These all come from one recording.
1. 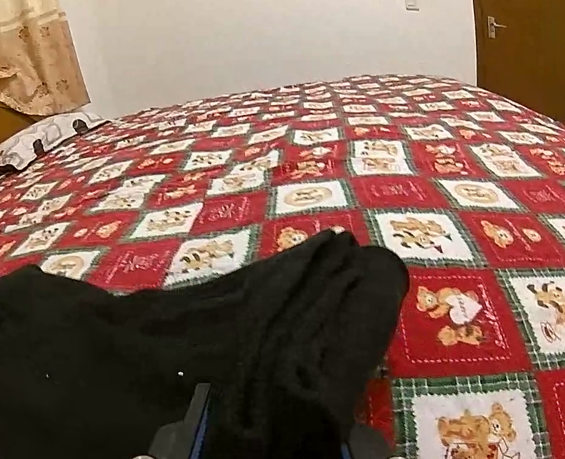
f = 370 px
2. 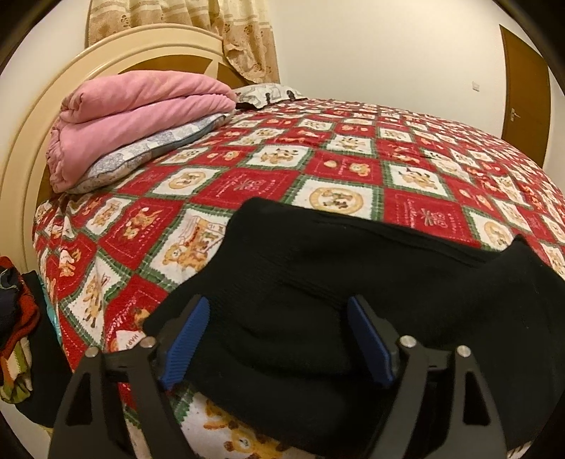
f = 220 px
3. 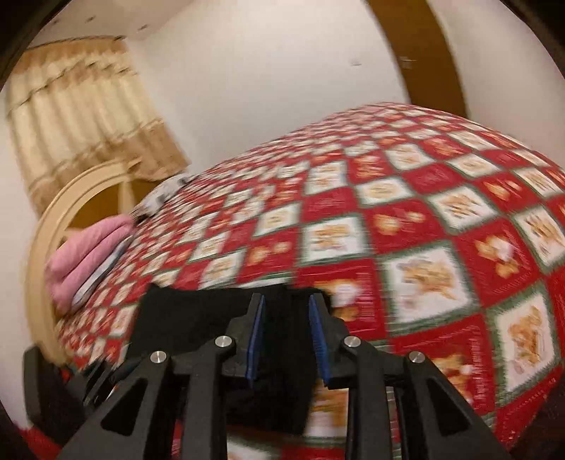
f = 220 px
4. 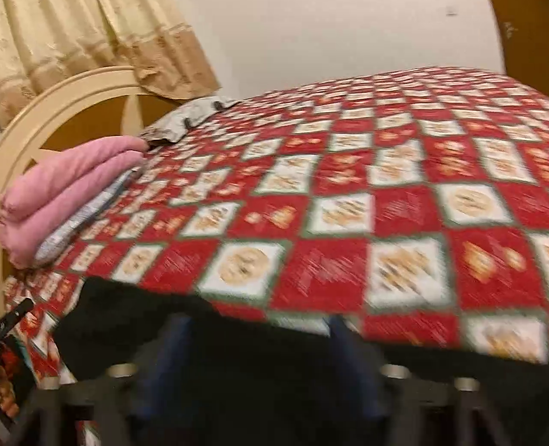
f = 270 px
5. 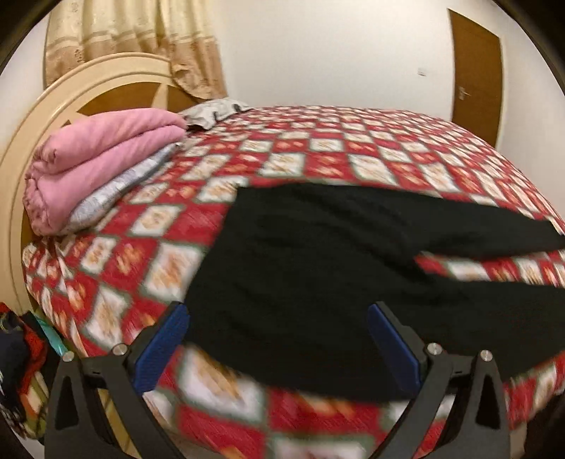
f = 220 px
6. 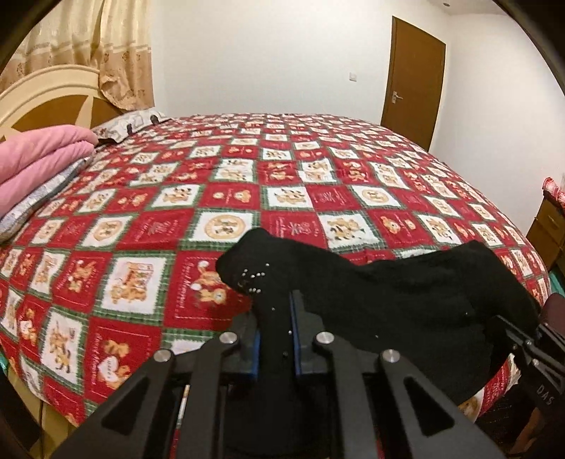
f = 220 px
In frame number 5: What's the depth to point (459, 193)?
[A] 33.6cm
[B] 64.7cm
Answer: A
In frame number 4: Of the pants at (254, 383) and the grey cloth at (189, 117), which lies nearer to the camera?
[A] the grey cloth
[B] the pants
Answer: B
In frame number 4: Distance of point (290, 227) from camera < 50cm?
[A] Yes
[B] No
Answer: A
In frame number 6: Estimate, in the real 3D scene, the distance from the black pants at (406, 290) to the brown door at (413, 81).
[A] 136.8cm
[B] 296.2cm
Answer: B
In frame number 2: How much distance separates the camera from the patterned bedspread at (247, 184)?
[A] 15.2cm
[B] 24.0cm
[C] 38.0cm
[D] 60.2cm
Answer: B
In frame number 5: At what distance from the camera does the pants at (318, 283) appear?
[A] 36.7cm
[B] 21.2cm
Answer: B
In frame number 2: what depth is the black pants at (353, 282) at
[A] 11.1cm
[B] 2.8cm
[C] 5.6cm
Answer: A
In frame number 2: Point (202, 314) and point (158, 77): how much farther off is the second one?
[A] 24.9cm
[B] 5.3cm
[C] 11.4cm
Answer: A
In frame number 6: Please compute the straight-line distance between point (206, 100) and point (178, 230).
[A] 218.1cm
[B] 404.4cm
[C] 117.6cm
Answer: A
